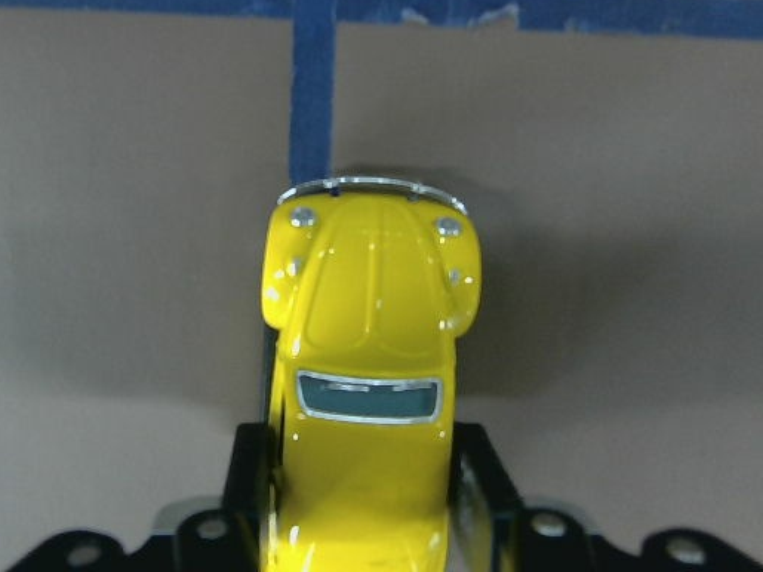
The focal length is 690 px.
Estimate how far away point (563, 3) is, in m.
0.160
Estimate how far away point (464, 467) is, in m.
0.137
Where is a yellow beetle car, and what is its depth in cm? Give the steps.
Location: (371, 286)
Edges: (271, 374), (454, 374)
Apparent size = 454 - 271 = 183 px
Physical size ≈ 3.8 cm
Distance = focal length × physical size / apparent size = 690 × 3.8 / 183 = 14.3 cm
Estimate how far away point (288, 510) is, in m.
0.138
